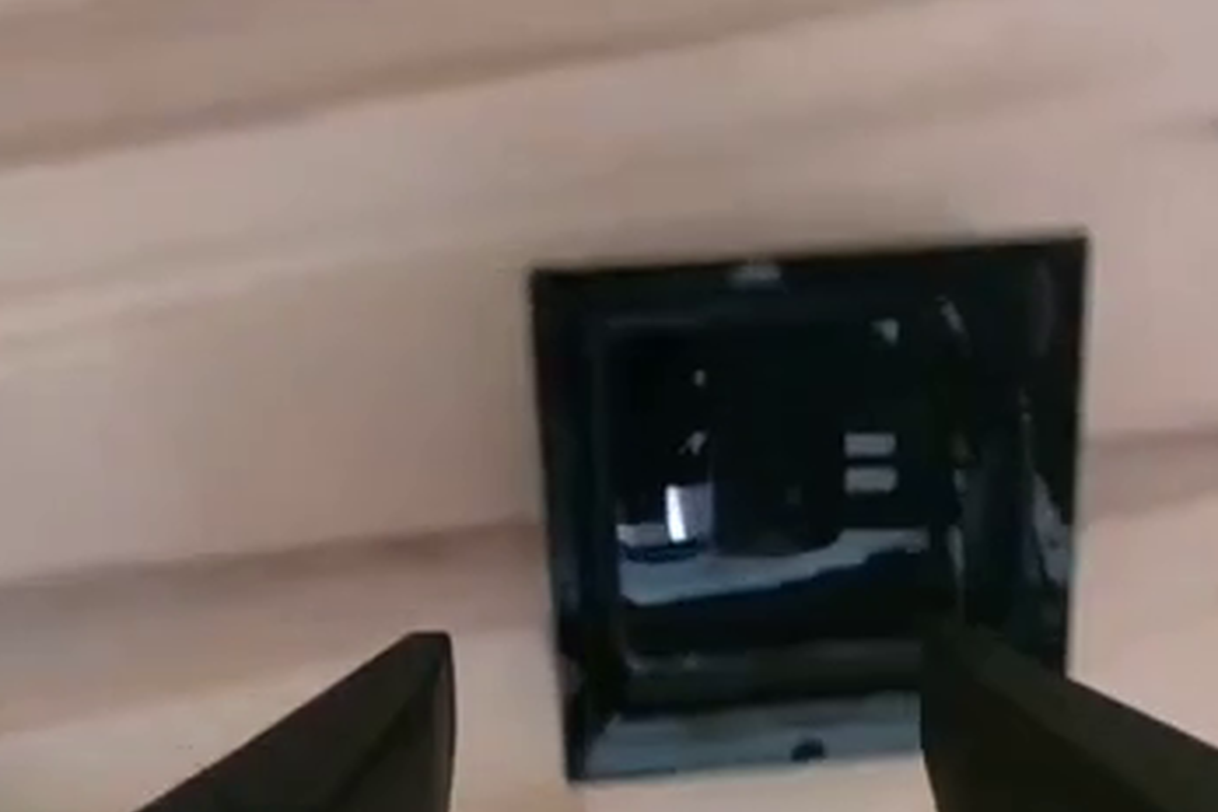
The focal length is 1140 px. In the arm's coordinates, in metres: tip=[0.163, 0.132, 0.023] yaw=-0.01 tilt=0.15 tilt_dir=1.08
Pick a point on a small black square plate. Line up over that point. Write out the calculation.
Small black square plate: at (813, 407)
Going straight down, the gripper lands at: (661, 603)
Error right in the image ≈ 0.018 m
Error up in the image ≈ 0.023 m
Image right, in the arm's axes = (cos(yaw), sin(yaw)) = (cos(-0.01), sin(-0.01)) = (1.000, -0.010)
Image up, in the arm's axes = (-sin(yaw), cos(yaw)) = (0.010, 1.000)
Move = error right × image right + error up × image up = 0.018 × (1.000, -0.010) + 0.023 × (0.010, 1.000) = (0.018, 0.023) m
Goal = tip + move = (0.163, 0.132) + (0.018, 0.023) = (0.181, 0.155) m
Distance to move = √(0.018² + 0.023²) = 0.029 m
Lined up before the move (within 0.02 m)? 0.029 ≥ 0.02, so no
